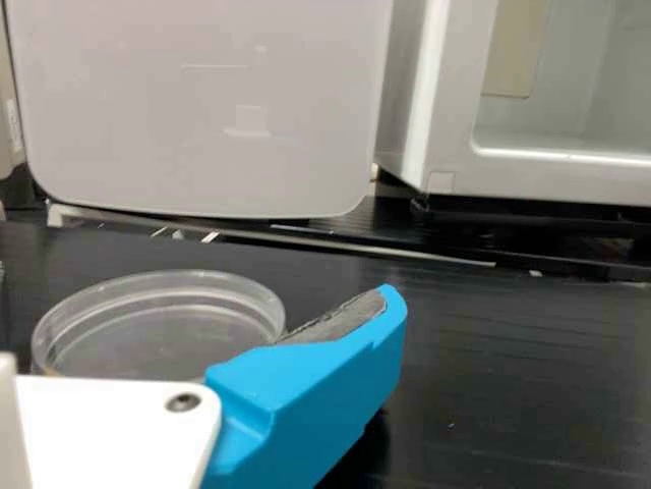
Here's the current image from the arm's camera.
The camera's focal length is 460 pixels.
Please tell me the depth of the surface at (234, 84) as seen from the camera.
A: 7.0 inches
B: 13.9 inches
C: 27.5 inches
B
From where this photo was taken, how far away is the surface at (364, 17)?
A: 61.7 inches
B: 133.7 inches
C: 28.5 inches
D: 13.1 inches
D
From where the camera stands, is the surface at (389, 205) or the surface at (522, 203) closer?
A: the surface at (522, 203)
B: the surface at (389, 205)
A
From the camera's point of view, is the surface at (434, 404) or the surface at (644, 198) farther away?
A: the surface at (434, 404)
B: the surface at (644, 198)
B
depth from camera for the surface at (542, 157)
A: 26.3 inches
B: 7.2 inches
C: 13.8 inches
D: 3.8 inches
C
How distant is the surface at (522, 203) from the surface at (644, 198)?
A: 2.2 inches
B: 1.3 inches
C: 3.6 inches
C
